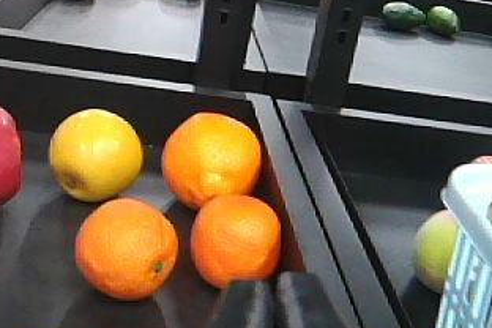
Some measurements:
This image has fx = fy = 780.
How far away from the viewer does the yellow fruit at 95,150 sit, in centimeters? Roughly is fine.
69
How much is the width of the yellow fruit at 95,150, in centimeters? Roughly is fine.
8
